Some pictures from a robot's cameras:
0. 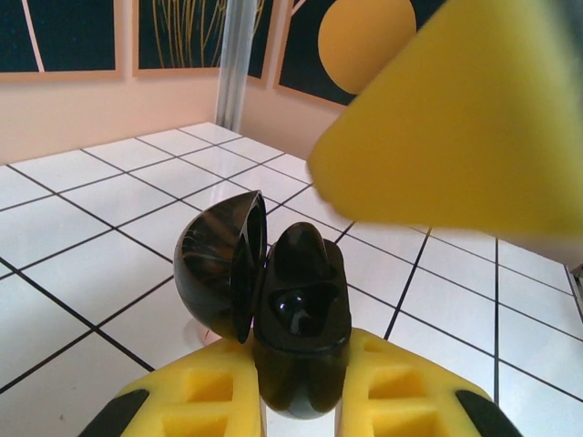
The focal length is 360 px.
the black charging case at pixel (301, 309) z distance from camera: 7.9cm
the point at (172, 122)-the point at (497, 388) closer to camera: the point at (497, 388)
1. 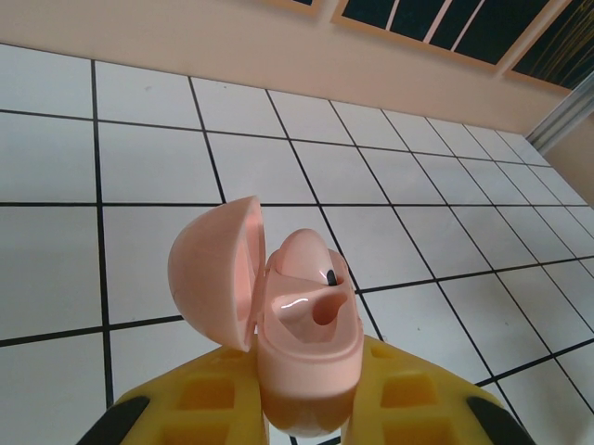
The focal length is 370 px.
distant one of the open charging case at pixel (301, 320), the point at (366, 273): the point at (366, 273)
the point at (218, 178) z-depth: 34.3cm
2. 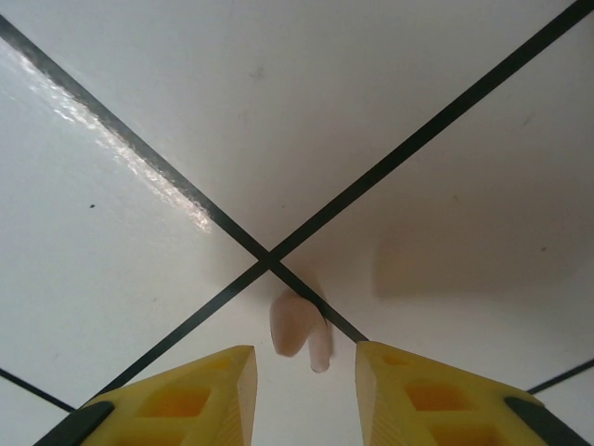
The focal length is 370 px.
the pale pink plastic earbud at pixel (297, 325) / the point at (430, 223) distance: 4.5cm
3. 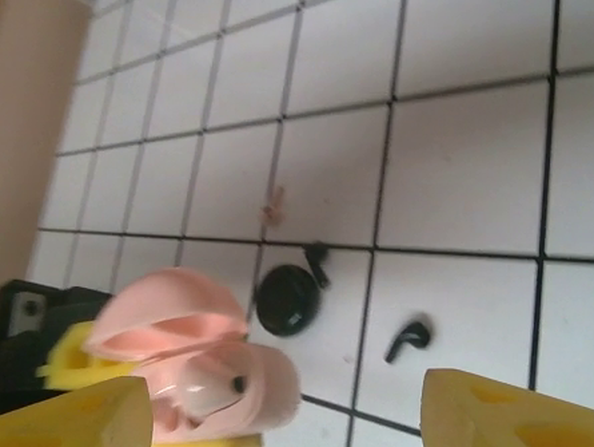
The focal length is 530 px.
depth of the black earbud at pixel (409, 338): 30.3cm
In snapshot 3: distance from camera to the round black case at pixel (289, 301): 35.1cm
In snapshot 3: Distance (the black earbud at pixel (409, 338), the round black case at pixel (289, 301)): 8.4cm
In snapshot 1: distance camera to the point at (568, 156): 75.3cm
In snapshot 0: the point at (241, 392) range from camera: 6.3cm
